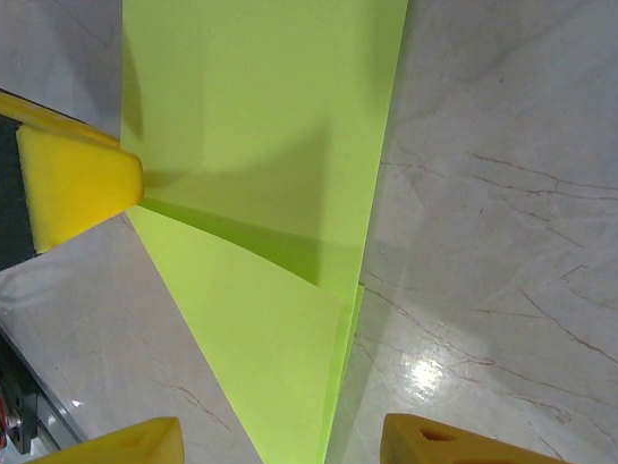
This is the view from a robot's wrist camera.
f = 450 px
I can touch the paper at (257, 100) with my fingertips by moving 6 millimetres to the left, 60 millimetres up and 71 millimetres forward.
